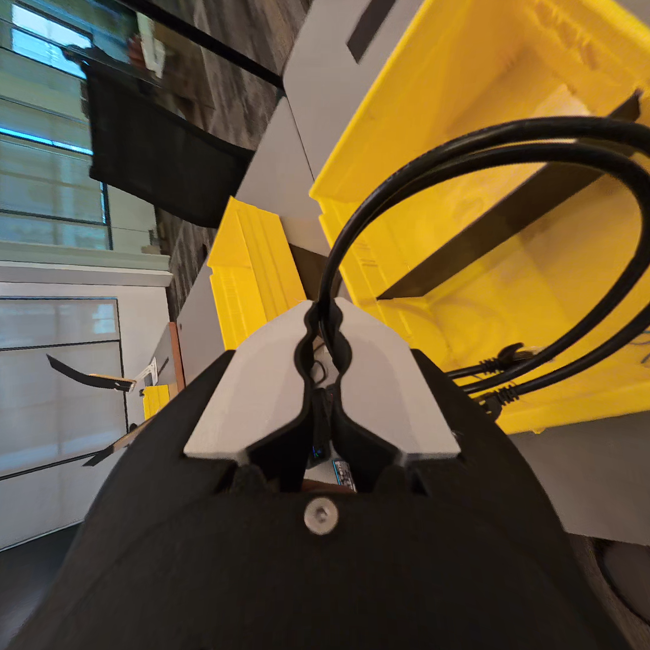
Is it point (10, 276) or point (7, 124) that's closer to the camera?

point (10, 276)

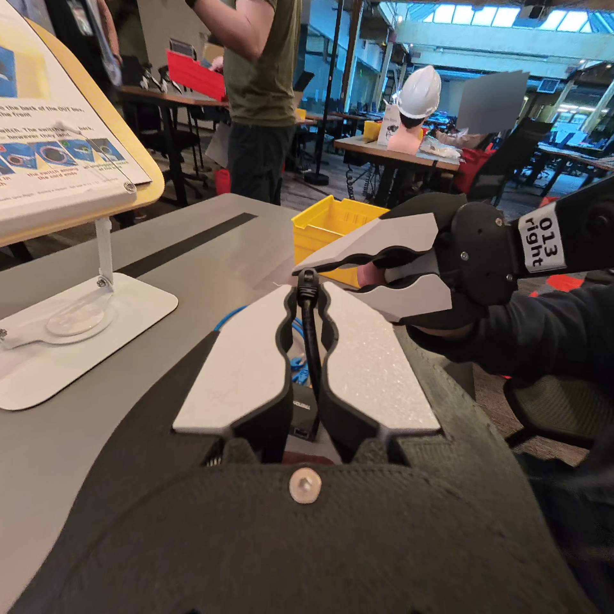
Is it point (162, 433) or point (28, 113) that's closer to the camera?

point (162, 433)

